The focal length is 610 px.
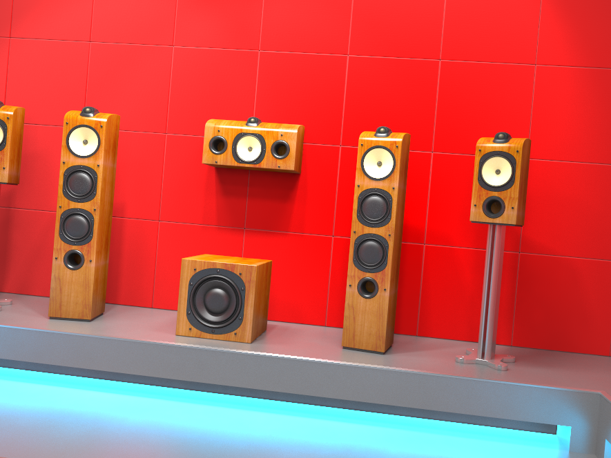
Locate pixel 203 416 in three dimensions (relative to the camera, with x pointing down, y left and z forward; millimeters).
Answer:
(770, 418, 2533)

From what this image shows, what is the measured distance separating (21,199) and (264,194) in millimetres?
1453

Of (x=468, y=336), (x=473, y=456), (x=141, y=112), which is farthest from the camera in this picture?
(x=141, y=112)

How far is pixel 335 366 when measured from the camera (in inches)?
102

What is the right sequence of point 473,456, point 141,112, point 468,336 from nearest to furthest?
point 473,456 < point 468,336 < point 141,112

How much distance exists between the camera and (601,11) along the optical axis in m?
3.14

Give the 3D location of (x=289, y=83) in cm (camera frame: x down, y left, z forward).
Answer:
(-81, 9, 339)

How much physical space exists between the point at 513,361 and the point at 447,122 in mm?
1279

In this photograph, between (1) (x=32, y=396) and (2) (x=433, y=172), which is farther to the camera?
(2) (x=433, y=172)

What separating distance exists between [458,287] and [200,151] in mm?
1618

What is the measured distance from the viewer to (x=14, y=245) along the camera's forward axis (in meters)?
3.64

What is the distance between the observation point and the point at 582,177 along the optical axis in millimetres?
3171

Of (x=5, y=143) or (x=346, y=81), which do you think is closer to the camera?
(x=5, y=143)

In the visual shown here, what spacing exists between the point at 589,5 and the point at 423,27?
86 cm

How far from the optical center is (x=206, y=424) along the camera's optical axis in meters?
2.45

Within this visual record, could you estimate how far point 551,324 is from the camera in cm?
321

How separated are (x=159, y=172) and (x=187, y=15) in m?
0.91

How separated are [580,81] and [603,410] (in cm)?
170

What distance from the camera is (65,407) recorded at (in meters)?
2.52

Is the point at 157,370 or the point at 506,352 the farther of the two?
the point at 506,352

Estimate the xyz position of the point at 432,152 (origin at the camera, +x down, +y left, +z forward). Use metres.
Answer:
(-0.41, -0.69, 3.29)

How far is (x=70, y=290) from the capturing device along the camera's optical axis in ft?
9.87

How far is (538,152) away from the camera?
10.5 feet
